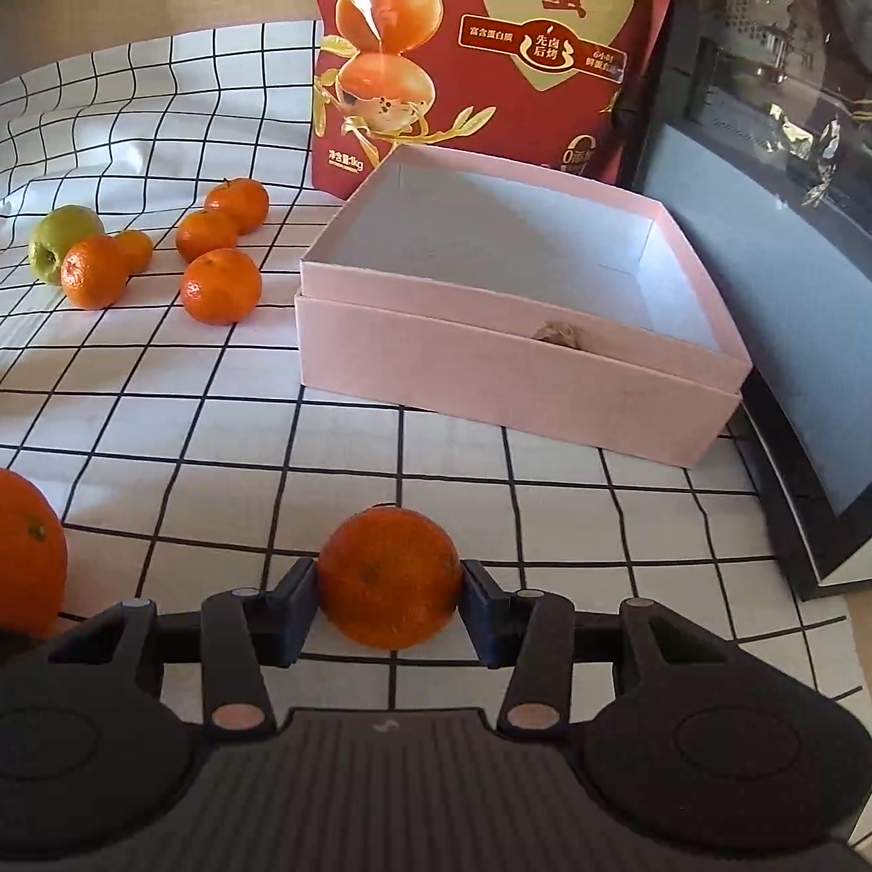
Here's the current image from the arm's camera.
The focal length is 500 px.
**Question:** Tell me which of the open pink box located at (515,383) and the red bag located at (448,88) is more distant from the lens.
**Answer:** red bag

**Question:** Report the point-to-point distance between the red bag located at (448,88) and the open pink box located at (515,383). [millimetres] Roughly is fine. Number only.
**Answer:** 238

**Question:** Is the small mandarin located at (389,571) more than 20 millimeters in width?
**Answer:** Yes

